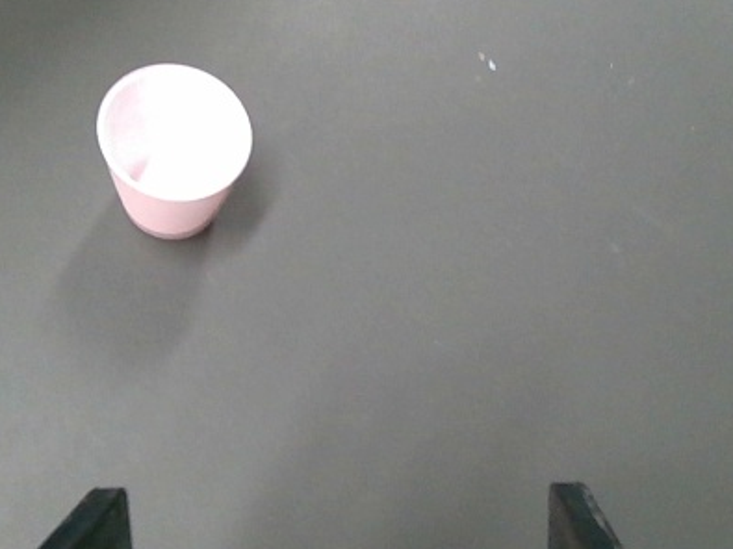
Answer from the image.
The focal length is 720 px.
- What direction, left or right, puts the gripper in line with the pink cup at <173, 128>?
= left
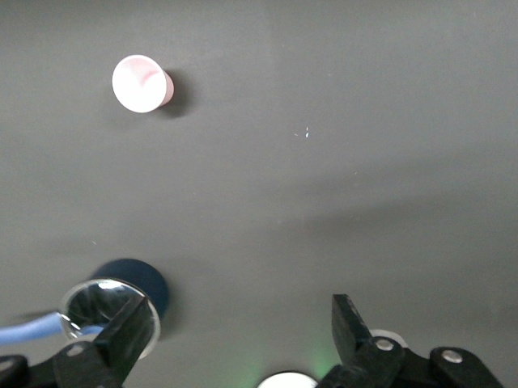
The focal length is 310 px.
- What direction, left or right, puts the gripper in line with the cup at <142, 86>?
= left
